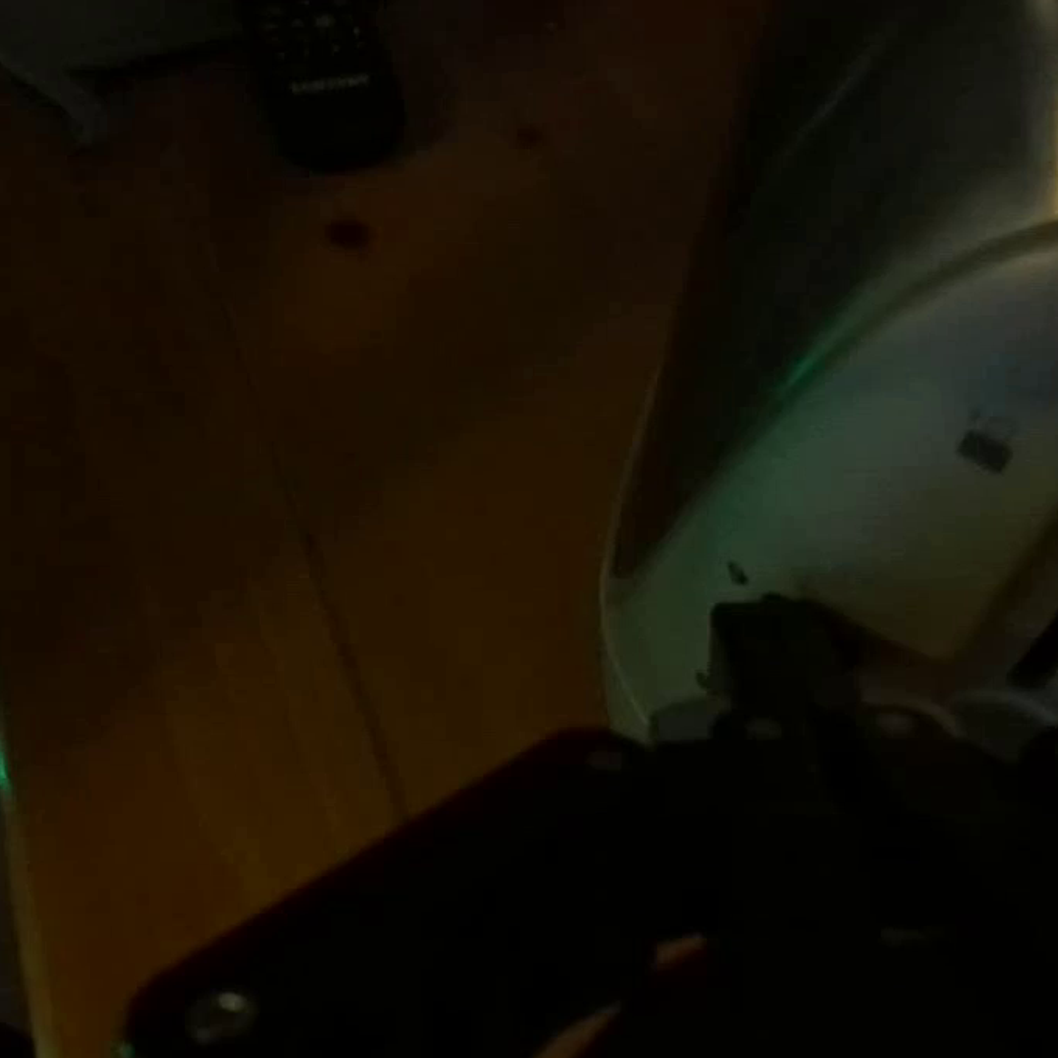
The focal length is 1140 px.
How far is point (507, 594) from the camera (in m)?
0.295
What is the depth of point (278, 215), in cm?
36.9
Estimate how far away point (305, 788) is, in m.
0.267
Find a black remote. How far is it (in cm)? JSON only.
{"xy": [327, 83], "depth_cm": 37.2}
